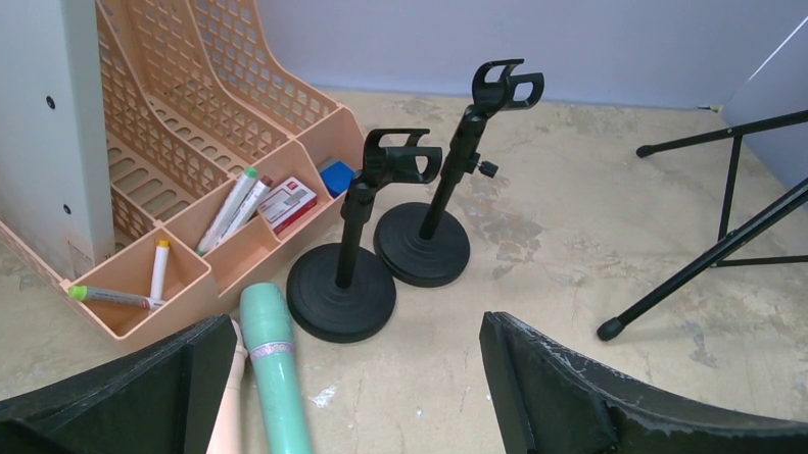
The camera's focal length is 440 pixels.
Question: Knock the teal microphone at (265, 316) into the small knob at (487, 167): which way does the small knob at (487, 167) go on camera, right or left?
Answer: right

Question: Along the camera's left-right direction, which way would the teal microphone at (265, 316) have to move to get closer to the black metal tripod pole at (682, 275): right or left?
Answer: right

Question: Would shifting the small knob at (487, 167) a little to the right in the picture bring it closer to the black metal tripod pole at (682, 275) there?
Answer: yes

